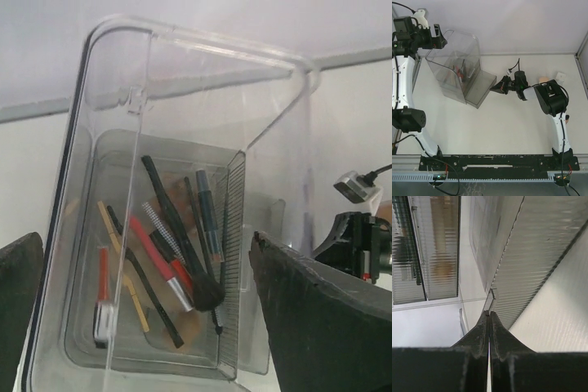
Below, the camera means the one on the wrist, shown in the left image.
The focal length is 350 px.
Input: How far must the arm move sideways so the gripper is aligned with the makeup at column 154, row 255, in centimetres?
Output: right by 0.8
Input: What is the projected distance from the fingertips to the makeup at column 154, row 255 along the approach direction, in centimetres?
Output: 12.1
